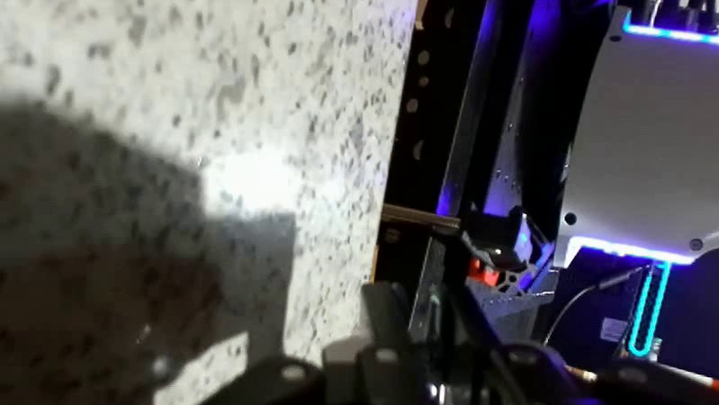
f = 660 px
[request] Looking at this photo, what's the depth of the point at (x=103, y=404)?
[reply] 12 cm.
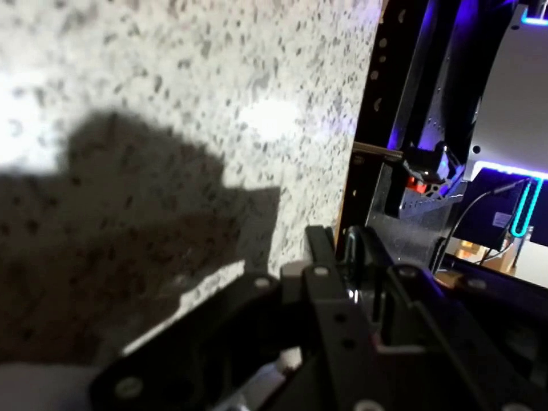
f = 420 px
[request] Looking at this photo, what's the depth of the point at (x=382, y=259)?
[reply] 14 cm.
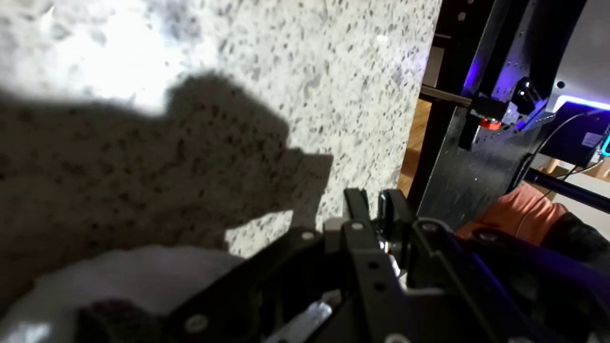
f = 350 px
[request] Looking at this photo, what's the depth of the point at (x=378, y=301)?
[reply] 8 cm.
